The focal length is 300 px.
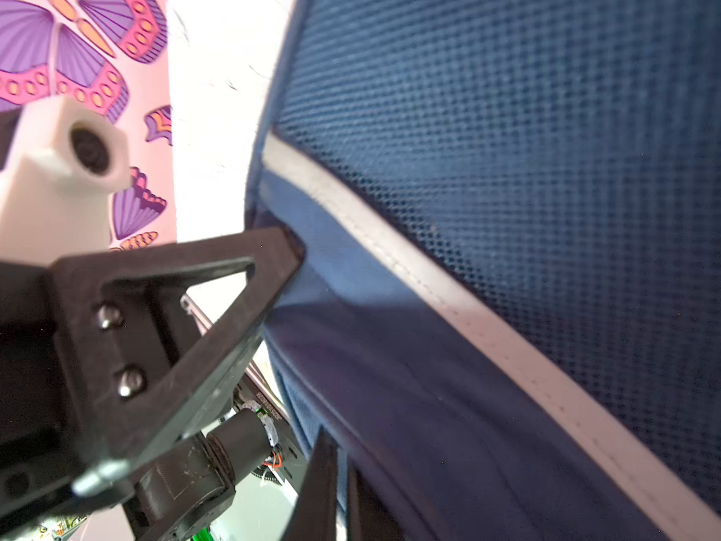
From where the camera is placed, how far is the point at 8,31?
276mm

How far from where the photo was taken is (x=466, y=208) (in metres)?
0.064

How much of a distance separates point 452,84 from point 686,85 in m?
0.033

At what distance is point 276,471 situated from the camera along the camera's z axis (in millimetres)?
375

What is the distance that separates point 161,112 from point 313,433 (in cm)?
48.5

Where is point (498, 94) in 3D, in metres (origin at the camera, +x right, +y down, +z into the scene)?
(0.024, -0.029, 0.055)

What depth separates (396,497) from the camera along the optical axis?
0.069 meters

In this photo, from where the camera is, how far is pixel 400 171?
6.8 cm

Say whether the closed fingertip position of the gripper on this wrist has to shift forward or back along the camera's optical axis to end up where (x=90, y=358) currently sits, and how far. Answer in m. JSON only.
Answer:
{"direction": "back", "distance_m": 0.019}

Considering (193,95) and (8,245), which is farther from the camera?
(193,95)

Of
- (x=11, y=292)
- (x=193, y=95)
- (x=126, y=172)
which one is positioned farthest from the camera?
(x=193, y=95)

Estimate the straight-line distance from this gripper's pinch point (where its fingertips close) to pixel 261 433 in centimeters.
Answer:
31.2

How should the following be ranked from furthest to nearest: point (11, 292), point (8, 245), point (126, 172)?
point (126, 172) > point (8, 245) > point (11, 292)

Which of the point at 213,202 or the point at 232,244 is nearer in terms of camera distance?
the point at 232,244

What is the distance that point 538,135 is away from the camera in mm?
55

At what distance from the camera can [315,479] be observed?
71 mm

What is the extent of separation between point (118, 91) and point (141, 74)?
3.7 centimetres

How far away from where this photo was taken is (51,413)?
74 mm

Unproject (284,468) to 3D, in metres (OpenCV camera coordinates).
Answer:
(-0.093, 0.222, 0.364)

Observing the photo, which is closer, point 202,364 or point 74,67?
point 202,364

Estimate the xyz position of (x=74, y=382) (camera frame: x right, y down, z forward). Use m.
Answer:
(-0.076, 0.028, 0.076)

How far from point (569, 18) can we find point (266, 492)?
0.541 metres

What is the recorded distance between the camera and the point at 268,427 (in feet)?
1.176

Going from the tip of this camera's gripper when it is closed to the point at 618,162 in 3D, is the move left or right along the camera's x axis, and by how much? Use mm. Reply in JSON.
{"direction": "right", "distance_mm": 48}

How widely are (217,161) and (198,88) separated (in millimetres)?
73

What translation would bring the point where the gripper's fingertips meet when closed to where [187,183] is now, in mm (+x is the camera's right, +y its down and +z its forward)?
(-220, -155, 283)

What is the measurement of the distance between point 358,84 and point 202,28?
1.074 ft
